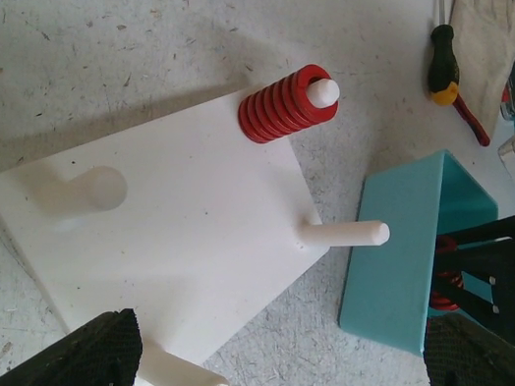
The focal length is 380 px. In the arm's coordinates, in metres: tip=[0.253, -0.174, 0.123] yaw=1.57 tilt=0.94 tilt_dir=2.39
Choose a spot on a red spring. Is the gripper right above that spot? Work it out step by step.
Red spring: pixel (279, 111)
Going straight down, the gripper lands at: (118, 305)
Offset right in the picture ≈ 0.056 m
Offset up in the picture ≈ 0.098 m
Picture right, in the arm's axes = (cos(yaw), sin(yaw)) = (cos(1.57), sin(1.57)) = (0.001, 1.000)
Picture up, in the arm's axes = (-sin(yaw), cos(yaw)) = (-1.000, 0.001)
Move = offset right × picture right + offset up × picture up = 0.056 × (0.001, 1.000) + 0.098 × (-1.000, 0.001) = (-0.098, 0.056) m
Goal = tip + move = (0.253, -0.174) + (-0.098, 0.056) = (0.155, -0.118) m
Distance to move = √((-0.098)² + 0.056²) = 0.113 m
Lined up (within 0.02 m)? 0.113 ≥ 0.02, so no
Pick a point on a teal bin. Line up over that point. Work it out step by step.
Teal bin: pixel (428, 197)
Going straight down, the gripper lands at: (118, 305)
Offset right in the picture ≈ 0.182 m
Offset up in the picture ≈ 0.066 m
Picture right, in the arm's axes = (cos(yaw), sin(yaw)) = (cos(1.57), sin(1.57)) = (0.001, 1.000)
Picture up, in the arm's axes = (-sin(yaw), cos(yaw)) = (-1.000, 0.001)
Move = offset right × picture right + offset up × picture up = 0.182 × (0.001, 1.000) + 0.066 × (-1.000, 0.001) = (-0.066, 0.182) m
Goal = tip + move = (0.253, -0.174) + (-0.066, 0.182) = (0.187, 0.008) m
Distance to move = √((-0.066)² + 0.182²) = 0.194 m
Lined up before the move (within 0.02 m)? 0.194 ≥ 0.02, so no
